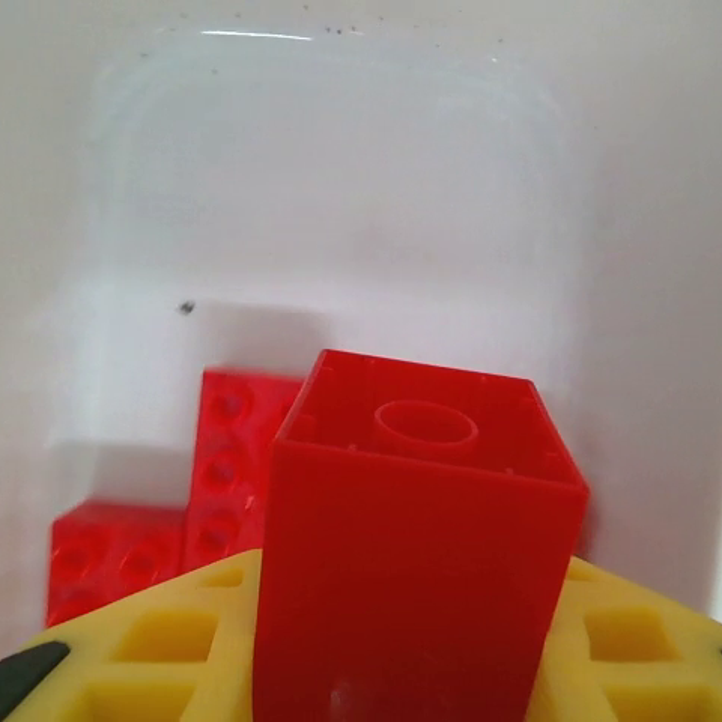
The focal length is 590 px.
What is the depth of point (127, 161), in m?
0.151
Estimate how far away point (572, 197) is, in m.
0.153
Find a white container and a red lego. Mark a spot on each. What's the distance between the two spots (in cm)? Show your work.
White container: at (542, 191), depth ≈ 15.5 cm
Red lego: at (427, 489), depth ≈ 5.3 cm
Gap across the image ≈ 6.8 cm
Depth gap = 15.5 − 5.3 = 10.2 cm
Straight-line distance = √(gap across the image² + depth gap²) = √(6.8² + 10.2²) = 12.3 cm
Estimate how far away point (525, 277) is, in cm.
15.9
